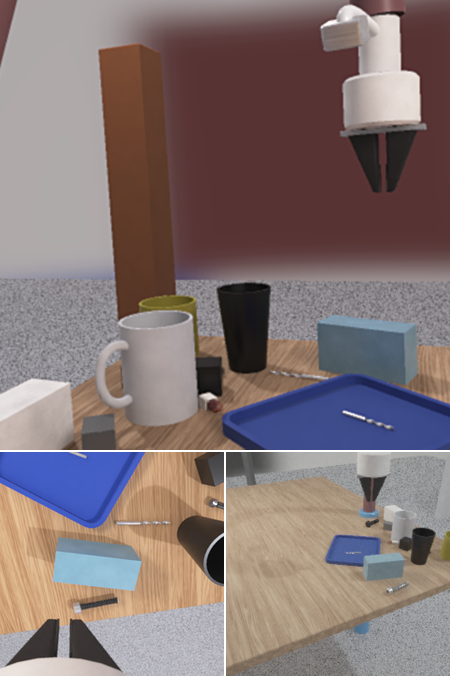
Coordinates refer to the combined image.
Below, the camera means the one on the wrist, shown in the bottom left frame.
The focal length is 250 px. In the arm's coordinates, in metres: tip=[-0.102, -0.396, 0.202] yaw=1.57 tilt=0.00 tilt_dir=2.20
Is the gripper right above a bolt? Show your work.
Bolt: pixel (93, 605)
Going straight down, the gripper lands at: (68, 531)
Error right in the picture ≈ 0.041 m
Error up in the picture ≈ -0.117 m
Picture right, in the arm's axes = (cos(yaw), sin(yaw)) = (cos(1.57), sin(1.57)) = (0.001, 1.000)
Picture up, in the arm's axes = (-sin(yaw), cos(yaw)) = (-1.000, 0.001)
Move = error right · picture right + error up · picture up = 0.041 · (0.001, 1.000) + (-0.117) · (-1.000, 0.001) = (0.117, 0.041) m
Goal = tip + move = (-0.102, -0.396) + (0.117, 0.041) = (0.015, -0.355) m
Distance to move = √(0.117² + 0.041²) = 0.124 m
Lined up (within 0.02 m)? 0.124 ≥ 0.02, so no
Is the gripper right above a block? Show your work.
Block: pixel (96, 564)
Going straight down, the gripper lands at: (68, 531)
Error right in the picture ≈ 0.037 m
Error up in the picture ≈ -0.026 m
Picture right, in the arm's axes = (cos(yaw), sin(yaw)) = (cos(1.57), sin(1.57)) = (0.001, 1.000)
Picture up, in the arm's axes = (-sin(yaw), cos(yaw)) = (-1.000, 0.001)
Move = error right · picture right + error up · picture up = 0.037 · (0.001, 1.000) + (-0.026) · (-1.000, 0.001) = (0.026, 0.037) m
Goal = tip + move = (-0.102, -0.396) + (0.026, 0.037) = (-0.076, -0.359) m
Distance to move = √(0.026² + 0.037²) = 0.045 m
Lined up (within 0.02 m)? 0.045 ≥ 0.02, so no
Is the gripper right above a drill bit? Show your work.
Drill bit: pixel (141, 522)
Going straight down, the gripper lands at: (68, 531)
Error right in the picture ≈ 0.104 m
Error up in the picture ≈ 0.016 m
Picture right, in the arm's axes = (cos(yaw), sin(yaw)) = (cos(1.57), sin(1.57)) = (0.001, 1.000)
Picture up, in the arm's axes = (-sin(yaw), cos(yaw)) = (-1.000, 0.001)
Move = error right · picture right + error up · picture up = 0.104 · (0.001, 1.000) + 0.016 · (-1.000, 0.001) = (-0.016, 0.104) m
Goal = tip + move = (-0.102, -0.396) + (-0.016, 0.104) = (-0.118, -0.292) m
Distance to move = √((-0.016)² + 0.104²) = 0.105 m
Lined up (within 0.02 m)? 0.105 ≥ 0.02, so no
